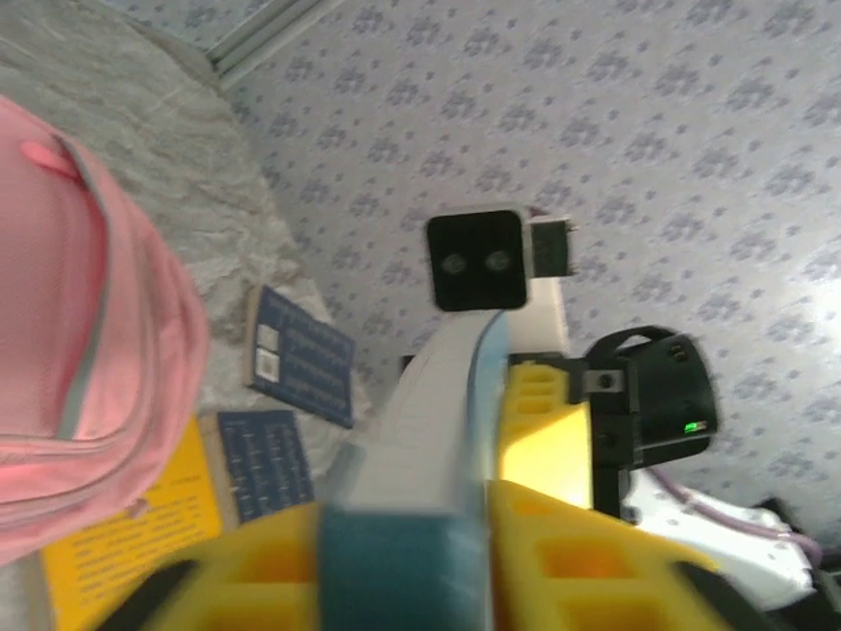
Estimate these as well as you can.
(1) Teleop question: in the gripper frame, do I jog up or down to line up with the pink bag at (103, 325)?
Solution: down
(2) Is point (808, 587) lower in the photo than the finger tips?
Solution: yes
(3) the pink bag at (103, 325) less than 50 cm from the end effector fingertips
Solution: yes
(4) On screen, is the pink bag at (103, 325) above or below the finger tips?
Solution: above
